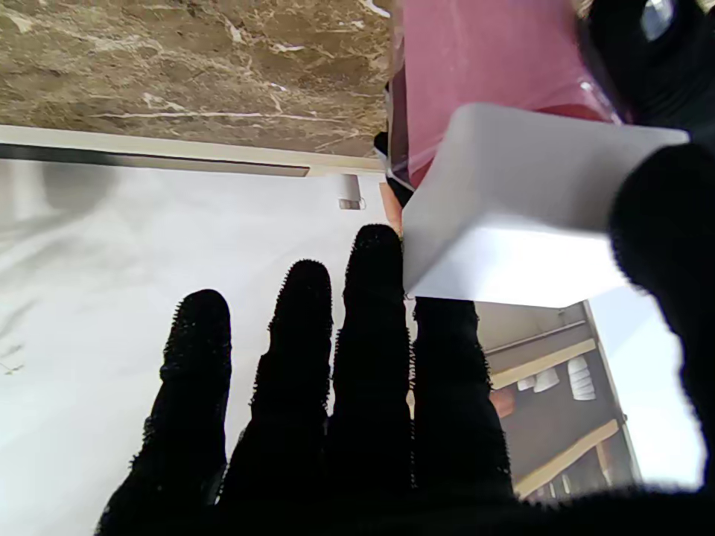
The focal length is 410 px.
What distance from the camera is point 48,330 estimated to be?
1.560 feet

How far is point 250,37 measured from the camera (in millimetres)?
366

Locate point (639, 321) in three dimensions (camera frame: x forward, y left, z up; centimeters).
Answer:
(99.0, -70.0, -13.2)

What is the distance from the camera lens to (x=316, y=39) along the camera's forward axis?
0.38 meters

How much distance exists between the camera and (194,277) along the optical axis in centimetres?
57.6

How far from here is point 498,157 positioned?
7.8 cm

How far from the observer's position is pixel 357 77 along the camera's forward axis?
446mm

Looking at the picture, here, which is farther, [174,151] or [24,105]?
[174,151]

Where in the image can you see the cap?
(521, 217)

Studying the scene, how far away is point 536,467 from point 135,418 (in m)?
0.72

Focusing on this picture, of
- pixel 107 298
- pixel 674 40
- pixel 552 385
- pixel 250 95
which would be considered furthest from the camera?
pixel 552 385

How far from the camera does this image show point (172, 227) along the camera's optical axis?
577 mm

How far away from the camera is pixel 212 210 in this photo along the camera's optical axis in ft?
2.01

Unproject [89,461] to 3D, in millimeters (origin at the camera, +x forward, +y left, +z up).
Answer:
(467, 304, -221)

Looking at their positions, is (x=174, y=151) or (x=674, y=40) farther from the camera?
(x=174, y=151)

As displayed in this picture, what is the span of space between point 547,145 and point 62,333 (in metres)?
0.56

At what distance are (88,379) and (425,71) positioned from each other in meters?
0.53

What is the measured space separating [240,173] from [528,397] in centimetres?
70.3
